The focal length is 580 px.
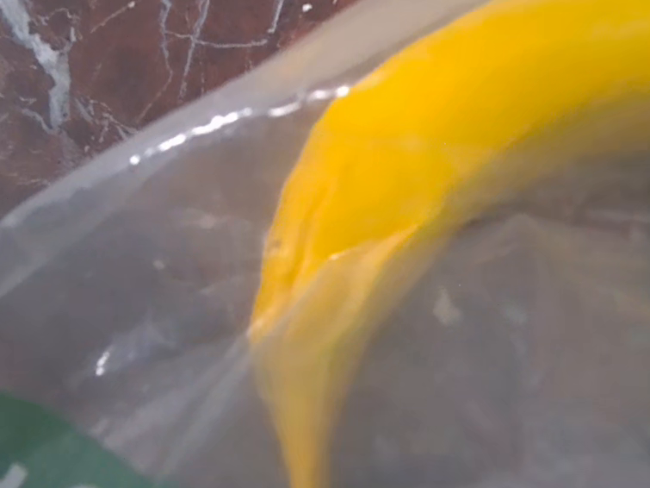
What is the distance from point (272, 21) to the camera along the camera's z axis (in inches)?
6.20

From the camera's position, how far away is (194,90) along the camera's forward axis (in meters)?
0.15

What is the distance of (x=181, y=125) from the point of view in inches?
5.78

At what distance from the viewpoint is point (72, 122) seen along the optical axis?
157 mm

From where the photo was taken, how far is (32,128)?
0.16 m

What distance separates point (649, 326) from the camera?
0.11 m

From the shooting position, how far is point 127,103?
0.512 feet

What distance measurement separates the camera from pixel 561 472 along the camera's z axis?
0.331ft

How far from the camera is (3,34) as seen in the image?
0.590ft
